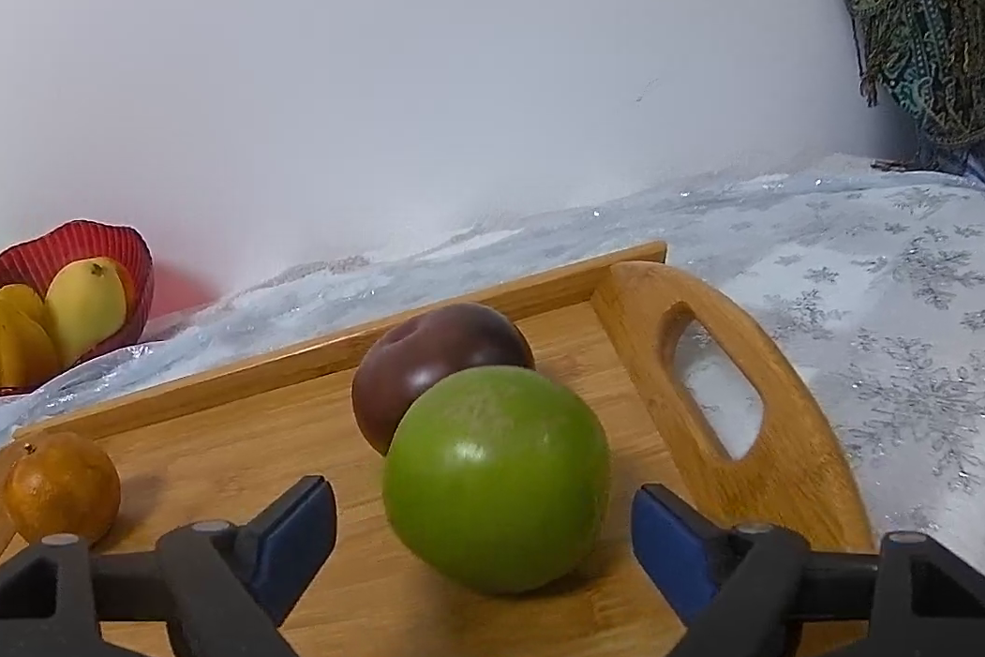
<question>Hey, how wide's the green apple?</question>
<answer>56 mm.</answer>
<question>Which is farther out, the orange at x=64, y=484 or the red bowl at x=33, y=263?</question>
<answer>The red bowl.</answer>
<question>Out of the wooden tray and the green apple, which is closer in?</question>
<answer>The green apple.</answer>
